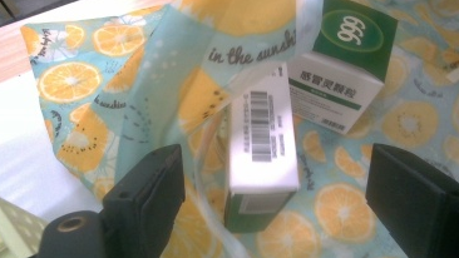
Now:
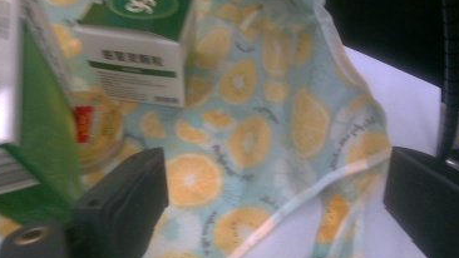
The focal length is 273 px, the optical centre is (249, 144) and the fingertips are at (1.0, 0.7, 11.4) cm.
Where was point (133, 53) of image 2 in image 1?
[331, 80]
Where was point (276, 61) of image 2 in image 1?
out of view
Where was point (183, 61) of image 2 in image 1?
[371, 97]
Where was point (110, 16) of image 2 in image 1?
[323, 42]
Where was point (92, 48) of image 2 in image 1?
[296, 67]
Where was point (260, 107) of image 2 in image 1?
[434, 161]
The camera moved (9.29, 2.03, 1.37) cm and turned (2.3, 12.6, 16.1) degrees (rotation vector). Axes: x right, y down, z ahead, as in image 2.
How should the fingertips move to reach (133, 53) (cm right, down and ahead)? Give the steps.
Match in image 1: (331, 80)
Lens distortion: small
Without the rotation = (331, 80) rotated by (-2.3, -12.6, -16.1) degrees = (251, 82)
Shift in x = 251 - 133 = 118 px
Pixels from centre = 251 - 249 = 2 px
Depth = (focal length * move right - pixels from centre * move ahead) / shift = (273 * 9.29 - 2 * 1.37) / 118 = (2536.17 - 2.74) / 118 = 2533.43 / 118 = 21.5 cm
Right of the camera = (x - centre x) * depth / focal length = (133 - 249) * 21.5 / 273 = -9.1 cm
Down from the camera = (y - centre y) * depth / focal length = (53 - 144) * 21.5 / 273 = -7.2 cm
From the fingertips = (right, down, depth) - fingertips = (-9.1, -7.2, 21.5) - (1.0, 0.7, 11.4) = (-10.1, -7.9, 10.1) cm
Between the fingers? no
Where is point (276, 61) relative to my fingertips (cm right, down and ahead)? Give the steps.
Match in image 1: out of view, so can't triangulate
Estimated depth ~ 23.7 cm
Right of the camera = (x - centre x) * depth / focal length = (276 - 249) * 23.7 / 273 = 2.3 cm
Down from the camera = (y - centre y) * depth / focal length = (61 - 144) * 23.7 / 273 = -7.2 cm
From the fingertips = (right, down, depth) - fingertips = (2.3, -7.2, 23.7) - (1.0, 0.7, 11.4) = (1.3, -7.9, 12.3) cm
Between the fingers? no
